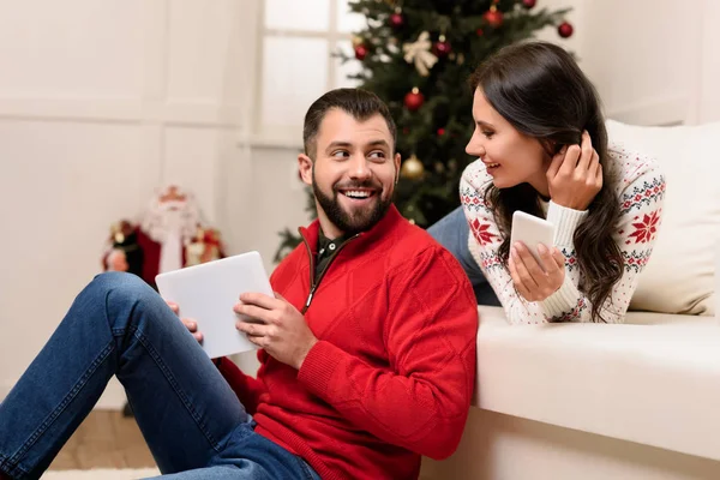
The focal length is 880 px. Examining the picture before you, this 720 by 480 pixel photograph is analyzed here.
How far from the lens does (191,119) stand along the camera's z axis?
3.80m

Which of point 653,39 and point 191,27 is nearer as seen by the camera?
point 653,39

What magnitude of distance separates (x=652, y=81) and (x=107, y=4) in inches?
88.2

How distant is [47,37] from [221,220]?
1052 millimetres

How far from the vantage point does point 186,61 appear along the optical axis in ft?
12.5

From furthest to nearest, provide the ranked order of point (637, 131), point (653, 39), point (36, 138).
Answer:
point (36, 138) → point (653, 39) → point (637, 131)

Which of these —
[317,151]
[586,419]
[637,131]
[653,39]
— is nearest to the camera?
[586,419]

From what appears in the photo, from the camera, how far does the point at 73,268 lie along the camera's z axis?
3756 mm

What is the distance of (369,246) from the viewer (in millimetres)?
1513

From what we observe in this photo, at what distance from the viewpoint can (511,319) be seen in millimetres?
1529

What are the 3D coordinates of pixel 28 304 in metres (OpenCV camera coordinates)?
(-1.41, 0.27, 3.74)

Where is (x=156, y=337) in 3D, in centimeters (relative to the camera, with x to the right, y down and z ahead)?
(-32, 15, 137)

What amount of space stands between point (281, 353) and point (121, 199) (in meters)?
2.57

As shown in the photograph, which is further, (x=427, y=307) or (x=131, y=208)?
(x=131, y=208)

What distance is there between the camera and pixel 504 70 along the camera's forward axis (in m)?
1.49

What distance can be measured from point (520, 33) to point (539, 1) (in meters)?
0.76

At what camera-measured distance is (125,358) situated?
1.37 metres

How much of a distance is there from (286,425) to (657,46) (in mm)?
2165

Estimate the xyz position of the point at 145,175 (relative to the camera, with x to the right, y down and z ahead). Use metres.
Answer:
(-0.92, -0.27, 3.77)

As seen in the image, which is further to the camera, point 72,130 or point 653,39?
point 72,130

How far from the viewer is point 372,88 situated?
10.4 ft

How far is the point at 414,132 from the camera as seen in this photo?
9.84 feet

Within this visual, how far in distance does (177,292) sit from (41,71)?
2.54 metres
